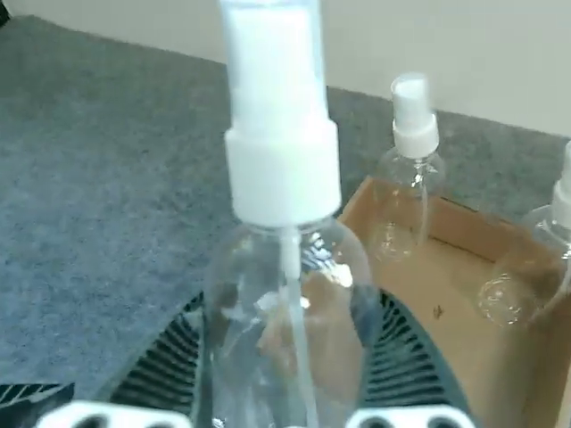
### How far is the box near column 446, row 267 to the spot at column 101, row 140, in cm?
Roughly 34.1 centimeters in a straight line.

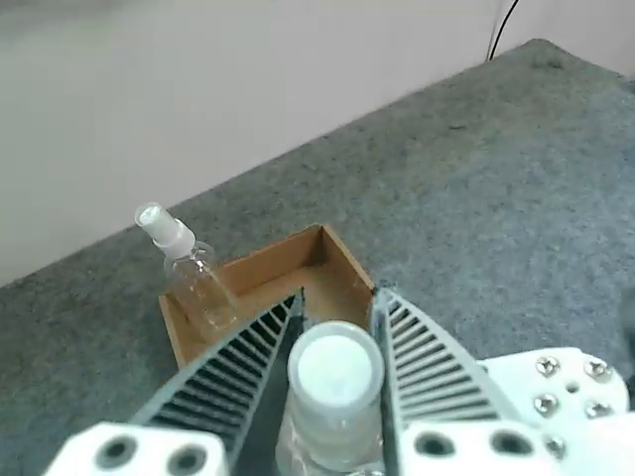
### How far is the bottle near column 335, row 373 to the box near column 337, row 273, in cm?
Roughly 29.0 centimeters in a straight line.

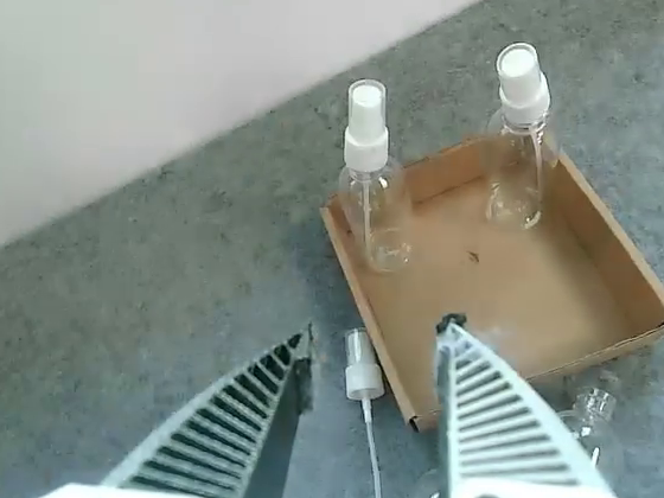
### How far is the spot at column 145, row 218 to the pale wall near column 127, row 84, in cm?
Roughly 10.5 centimeters in a straight line.

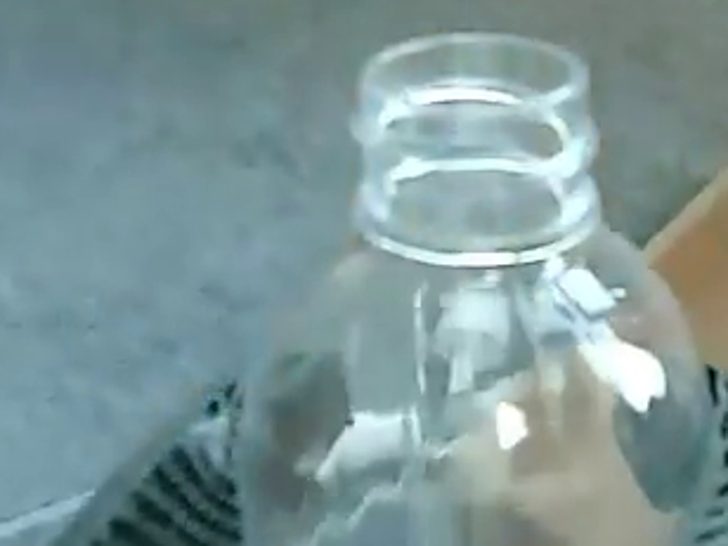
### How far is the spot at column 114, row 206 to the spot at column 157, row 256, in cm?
Roughly 3.0 centimeters in a straight line.

